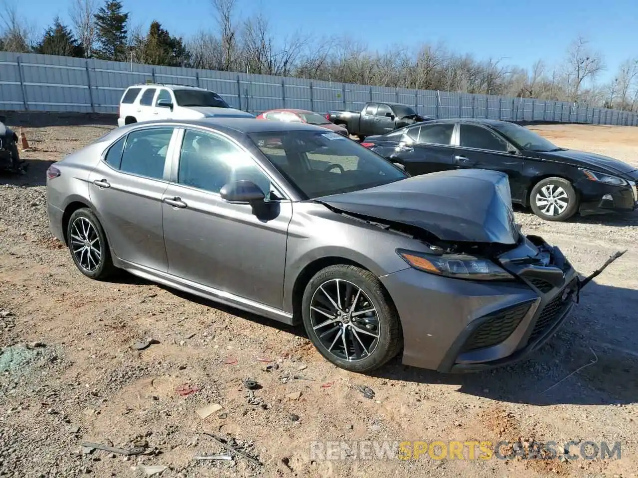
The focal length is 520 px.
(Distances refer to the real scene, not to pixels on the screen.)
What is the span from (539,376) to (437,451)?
111cm

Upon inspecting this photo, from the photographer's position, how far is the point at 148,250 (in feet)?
14.5

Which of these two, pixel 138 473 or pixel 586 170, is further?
pixel 586 170

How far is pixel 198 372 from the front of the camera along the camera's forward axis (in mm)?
3486

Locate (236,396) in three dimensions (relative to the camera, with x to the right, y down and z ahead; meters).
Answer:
(-0.51, 0.97, 3.21)

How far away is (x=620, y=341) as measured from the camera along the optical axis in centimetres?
395

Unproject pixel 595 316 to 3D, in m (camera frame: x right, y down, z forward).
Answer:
(2.31, 0.65, 4.37)

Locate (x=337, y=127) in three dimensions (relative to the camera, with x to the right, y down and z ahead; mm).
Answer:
(622, -3810, 17906)

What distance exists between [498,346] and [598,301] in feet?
7.11

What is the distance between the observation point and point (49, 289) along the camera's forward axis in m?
4.88

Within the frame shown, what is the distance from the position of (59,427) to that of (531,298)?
2770 millimetres

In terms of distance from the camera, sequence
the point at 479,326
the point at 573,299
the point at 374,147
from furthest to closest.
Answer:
the point at 374,147, the point at 573,299, the point at 479,326

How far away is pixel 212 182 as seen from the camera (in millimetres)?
4012

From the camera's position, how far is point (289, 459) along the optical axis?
2.65 metres

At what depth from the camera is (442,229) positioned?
314 cm

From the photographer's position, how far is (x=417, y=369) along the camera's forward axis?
11.6 feet

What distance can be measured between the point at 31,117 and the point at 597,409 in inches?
893

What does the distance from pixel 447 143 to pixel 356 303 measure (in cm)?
636

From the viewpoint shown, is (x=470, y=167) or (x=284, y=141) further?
(x=470, y=167)

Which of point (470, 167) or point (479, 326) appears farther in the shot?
point (470, 167)

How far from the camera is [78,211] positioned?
5.00 meters

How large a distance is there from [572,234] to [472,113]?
41.7 m

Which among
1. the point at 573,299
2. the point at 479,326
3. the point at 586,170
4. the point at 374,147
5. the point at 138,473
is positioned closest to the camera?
the point at 138,473
